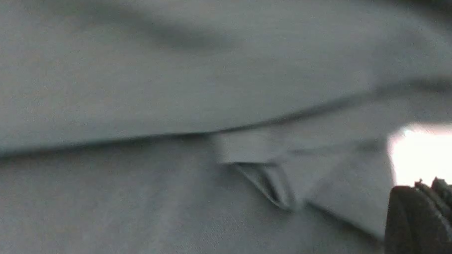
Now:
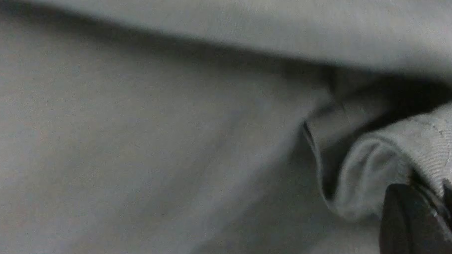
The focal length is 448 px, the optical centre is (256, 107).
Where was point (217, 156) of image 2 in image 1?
[166, 206]
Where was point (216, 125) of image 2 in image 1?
[157, 181]
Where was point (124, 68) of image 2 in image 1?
[73, 162]
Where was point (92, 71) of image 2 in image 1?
[51, 172]
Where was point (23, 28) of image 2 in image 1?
out of view
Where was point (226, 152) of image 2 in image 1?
[172, 201]
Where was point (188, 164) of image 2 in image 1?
[145, 219]
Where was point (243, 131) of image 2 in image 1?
[179, 179]
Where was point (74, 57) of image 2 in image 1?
[36, 167]
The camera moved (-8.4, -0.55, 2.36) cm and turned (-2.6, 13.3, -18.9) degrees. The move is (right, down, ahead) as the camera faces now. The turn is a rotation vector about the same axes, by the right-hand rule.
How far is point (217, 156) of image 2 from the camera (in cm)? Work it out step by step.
Match in image 1: (166, 206)
Lens distortion: small
Without the rotation = (166, 206) rotated by (2.6, -13.3, 18.9) degrees = (26, 138)
Disparity in x = 26 − 217 = -191 px
Pixels from centre = 26 − 256 = -230 px
Depth = (focal length × move right − pixels from centre × move ahead) / disparity = (448 × (-8.4) − (-230) × 2.36) / (-191) = (-3763.2 − (-542.8)) / (-191) = -3220.4 / (-191) = 16.9 cm
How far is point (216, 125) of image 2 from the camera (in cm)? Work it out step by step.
Match in image 1: (157, 181)
Lens distortion: small
Without the rotation = (157, 181) rotated by (2.6, -13.3, 18.9) degrees = (25, 109)
Disparity in x = 25 − 216 = -191 px
Pixels from centre = 25 − 256 = -231 px
Depth = (focal length × move right − pixels from centre × move ahead) / disparity = (448 × (-8.4) − (-231) × 2.36) / (-191) = (-3763.2 − (-545.16)) / (-191) = -3218.04 / (-191) = 16.8 cm
